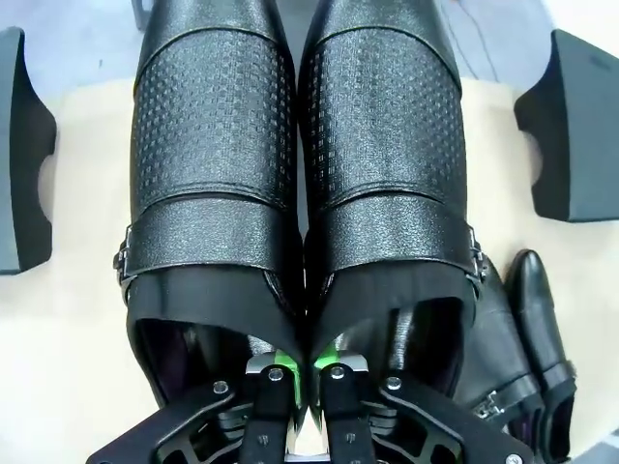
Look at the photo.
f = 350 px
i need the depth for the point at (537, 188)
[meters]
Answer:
0.392 meters
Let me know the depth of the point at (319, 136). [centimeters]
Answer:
12.4 centimeters
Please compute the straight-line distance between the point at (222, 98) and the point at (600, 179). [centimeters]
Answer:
47.1 centimeters
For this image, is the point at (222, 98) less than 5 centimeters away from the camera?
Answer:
no
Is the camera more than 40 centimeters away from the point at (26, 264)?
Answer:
no
